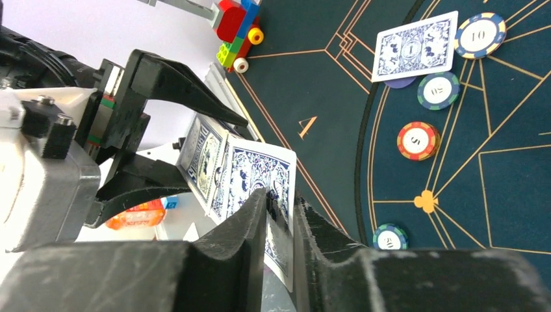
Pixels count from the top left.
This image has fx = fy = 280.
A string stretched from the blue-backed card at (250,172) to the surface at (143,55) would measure 0.088 metres.
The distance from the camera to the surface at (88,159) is 0.126 metres.
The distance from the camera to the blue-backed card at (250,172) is 0.166 metres.
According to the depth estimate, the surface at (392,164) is 0.332 metres from the camera.
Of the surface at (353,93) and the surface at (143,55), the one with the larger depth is the surface at (353,93).
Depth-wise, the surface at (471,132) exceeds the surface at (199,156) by 0.043 metres.
